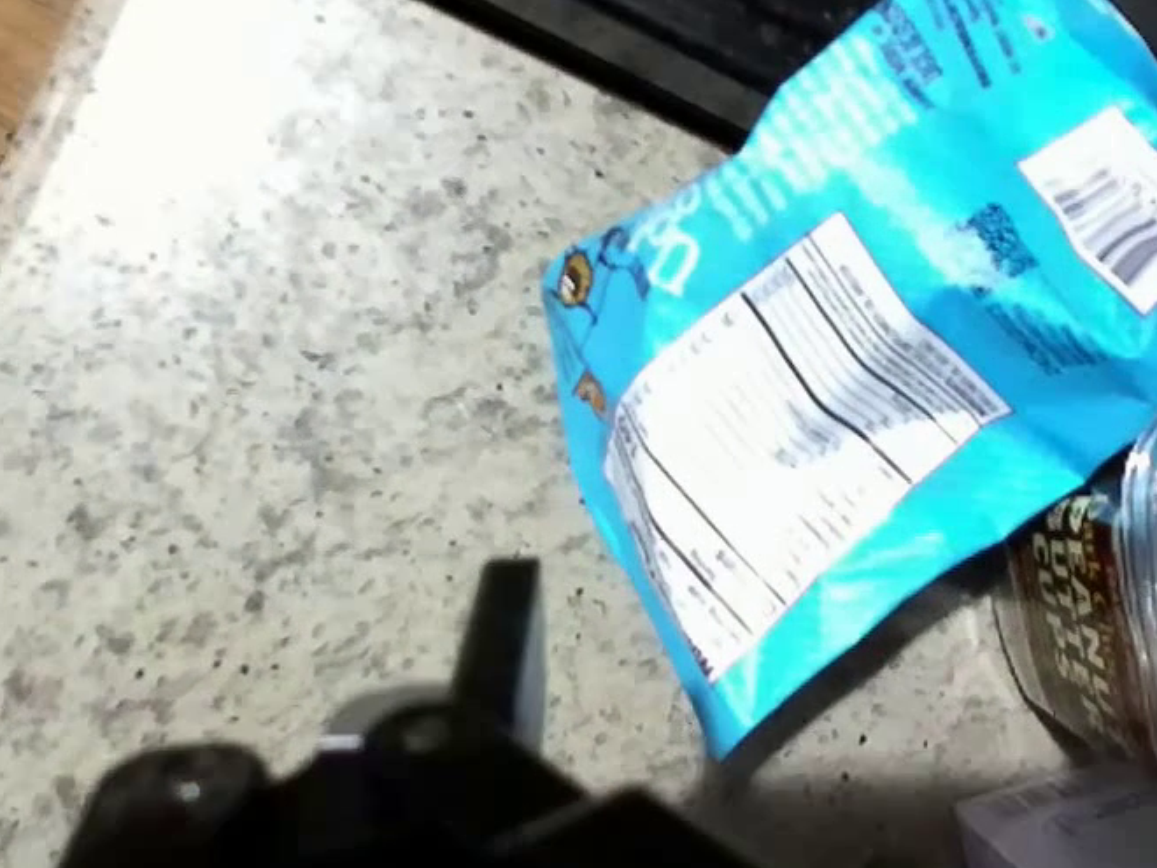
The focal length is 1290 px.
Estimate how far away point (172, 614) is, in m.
0.343
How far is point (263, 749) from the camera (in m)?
0.348
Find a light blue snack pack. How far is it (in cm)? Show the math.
Location: (847, 349)
Edges: (749, 142), (1018, 525)
Size in the image = sqrt((1018 - 749)^2 + (525 - 142)^2) = 468 px
Physical size ≈ 10.1 cm
Depth = focal length * physical size / size in the image = 1290 * 10.1 / 468 = 27.8 cm
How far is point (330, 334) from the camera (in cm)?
34.8
